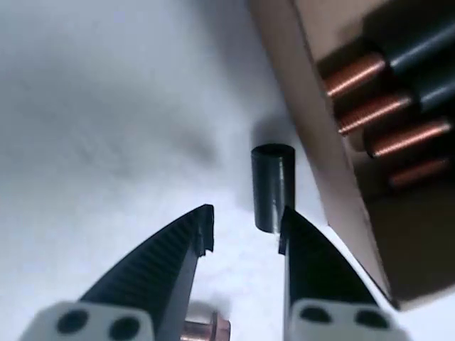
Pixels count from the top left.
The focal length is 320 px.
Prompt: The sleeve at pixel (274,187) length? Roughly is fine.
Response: 0.04 m

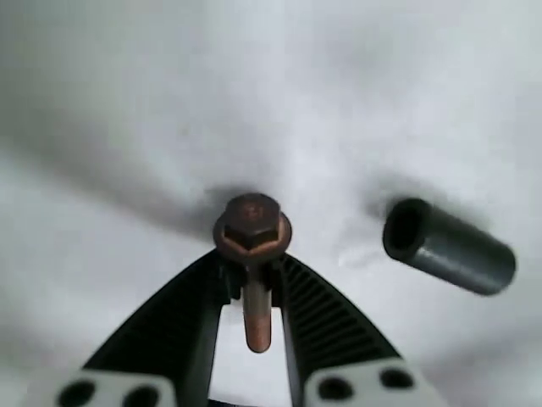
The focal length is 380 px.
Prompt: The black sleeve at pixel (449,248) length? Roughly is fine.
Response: 0.05 m

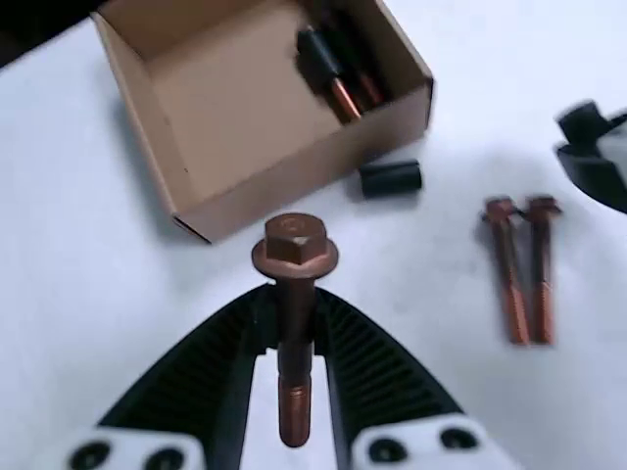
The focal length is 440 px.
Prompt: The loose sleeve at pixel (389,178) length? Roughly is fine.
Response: 0.04 m

